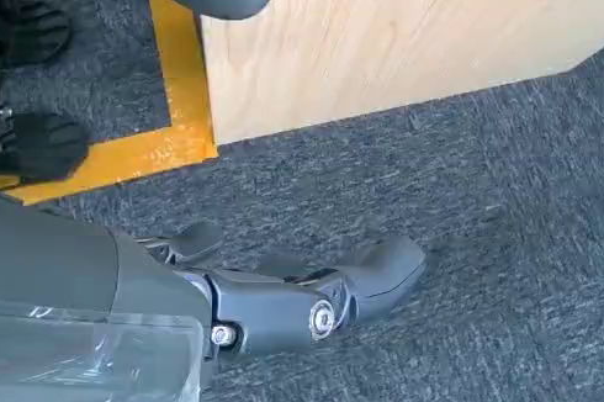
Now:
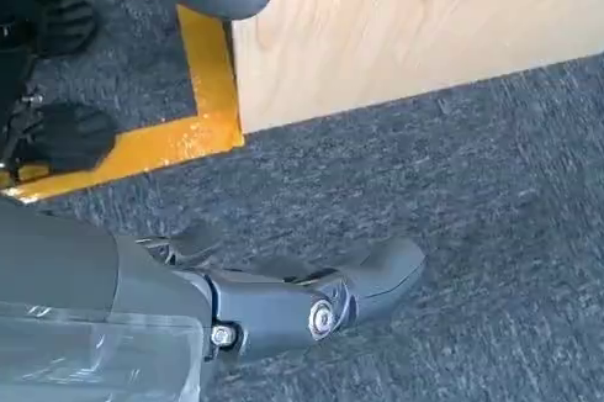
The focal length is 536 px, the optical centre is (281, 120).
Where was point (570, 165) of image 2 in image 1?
[535, 181]
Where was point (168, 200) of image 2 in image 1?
[140, 211]
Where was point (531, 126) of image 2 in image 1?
[499, 141]
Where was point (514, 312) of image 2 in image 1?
[479, 324]
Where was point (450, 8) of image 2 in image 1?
[418, 29]
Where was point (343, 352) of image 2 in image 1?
[311, 363]
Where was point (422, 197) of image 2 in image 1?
[391, 211]
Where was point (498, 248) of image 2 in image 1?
[465, 261]
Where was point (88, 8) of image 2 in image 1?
[62, 17]
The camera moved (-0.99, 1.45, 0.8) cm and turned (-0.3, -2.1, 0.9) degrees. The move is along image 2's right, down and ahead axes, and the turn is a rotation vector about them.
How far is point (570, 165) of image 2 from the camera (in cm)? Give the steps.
In image 1: (535, 181)
Lens distortion: small
Without the rotation = (535, 181) rotated by (0.3, 2.1, -0.9) degrees = (560, 175)
Shift in x = 560 − 570 = -10 px
Pixels from centre = 560 − 281 = 279 px
Depth = (focal length × move right − pixels from centre × move ahead) / shift = (536 × (-0.99) − 279 × 0.8) / (-10) = (-530.64 − 223.2) / (-10) = -753.84 / (-10) = 75.4 cm
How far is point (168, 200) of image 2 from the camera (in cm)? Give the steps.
In image 1: (140, 211)
Lens distortion: small
Without the rotation = (140, 211) rotated by (0.3, 2.1, -0.9) degrees = (162, 209)
Shift in y = 209 − 200 = 9 px, too small to triangulate
Depth ≈ 73.3 cm
